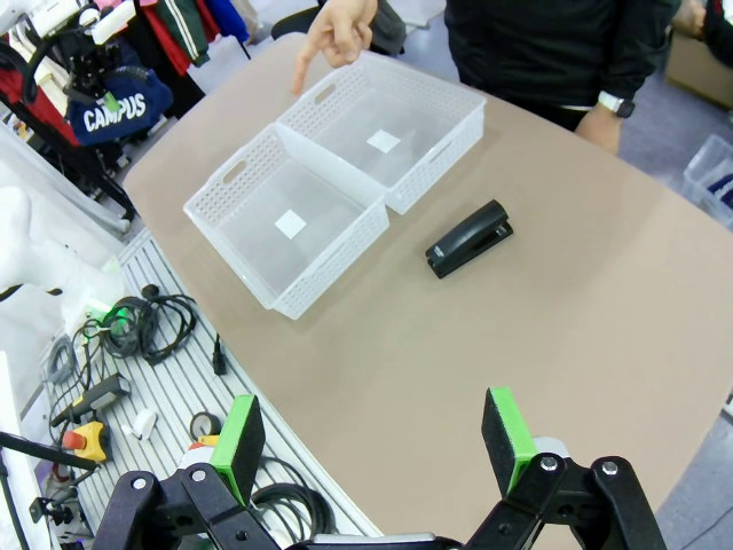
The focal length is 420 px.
Work out how long the black stapler is.
Options: 0.11 m | 0.07 m | 0.19 m
0.11 m
Estimate how far from the lens the black stapler is.
Options: 0.49 m | 1.06 m | 0.34 m | 0.72 m
0.49 m
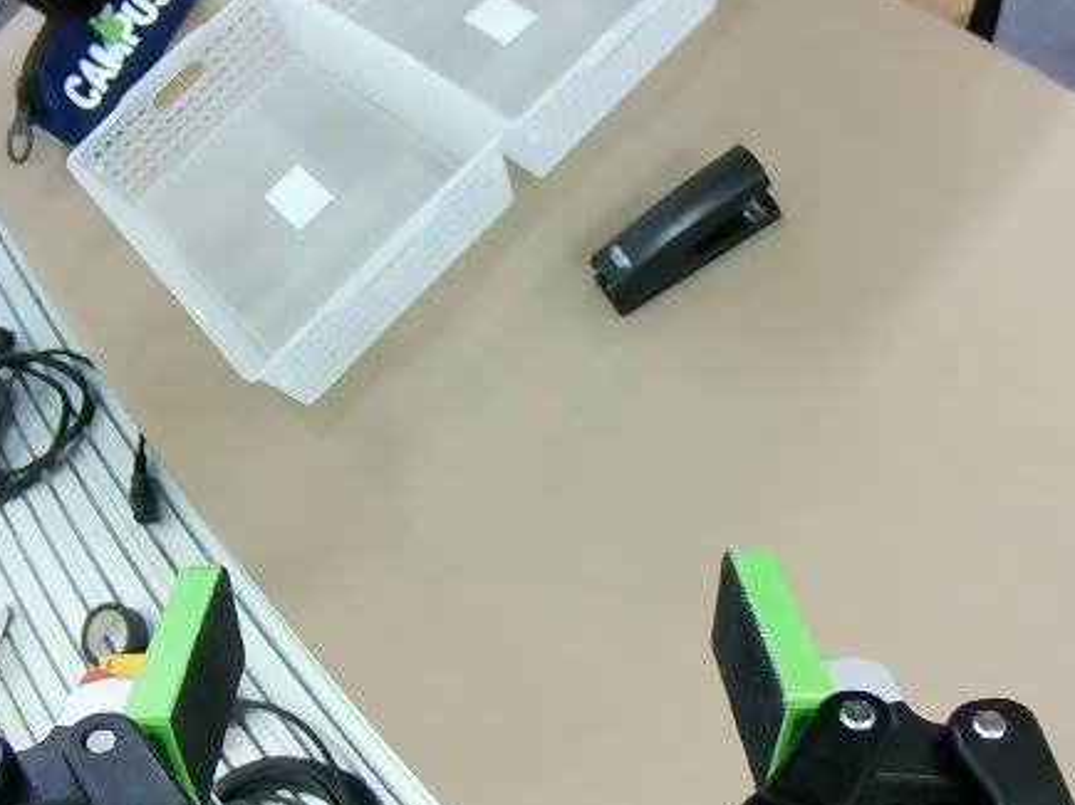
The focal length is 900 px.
Estimate how far from the lens the black stapler is.
Options: 0.49 m | 0.33 m
0.49 m
